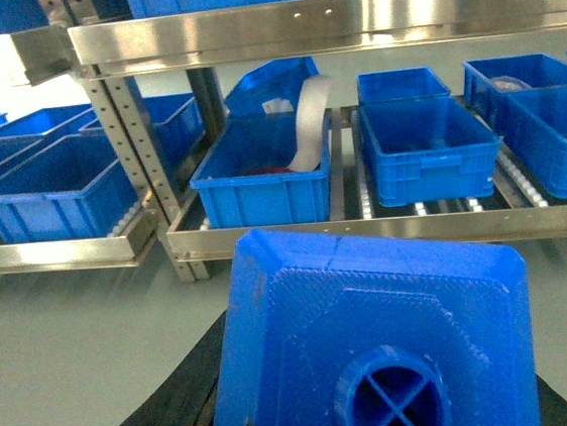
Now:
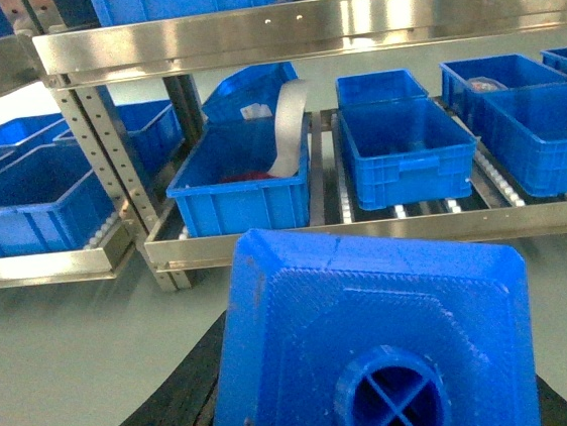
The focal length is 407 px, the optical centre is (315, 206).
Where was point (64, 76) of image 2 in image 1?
[94, 66]
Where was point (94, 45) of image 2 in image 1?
[126, 37]
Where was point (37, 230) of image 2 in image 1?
[64, 217]
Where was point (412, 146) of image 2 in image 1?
[433, 144]
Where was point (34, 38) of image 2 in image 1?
[69, 29]
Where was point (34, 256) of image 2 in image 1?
[60, 242]
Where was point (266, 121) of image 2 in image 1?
[288, 116]
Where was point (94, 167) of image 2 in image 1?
[120, 156]
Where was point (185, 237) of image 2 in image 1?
[206, 228]
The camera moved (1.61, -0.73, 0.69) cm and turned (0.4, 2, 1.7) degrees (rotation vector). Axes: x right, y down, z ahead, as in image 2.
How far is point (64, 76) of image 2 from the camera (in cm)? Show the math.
Match in image 1: (94, 66)
Lens distortion: small
Without the rotation = (94, 66) rotated by (-0.4, -2, -1.7) degrees = (72, 73)
Parallax in x = 72 - 64 = 8 px, too small to triangulate
Depth ≈ 88.4 cm
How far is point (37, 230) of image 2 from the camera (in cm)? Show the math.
Match in image 1: (64, 217)
Lens distortion: small
Without the rotation = (64, 217) rotated by (-0.4, -2, -1.7) degrees = (44, 228)
Parallax in x = 44 - 37 = 7 px, too small to triangulate
Depth ≈ 111.8 cm
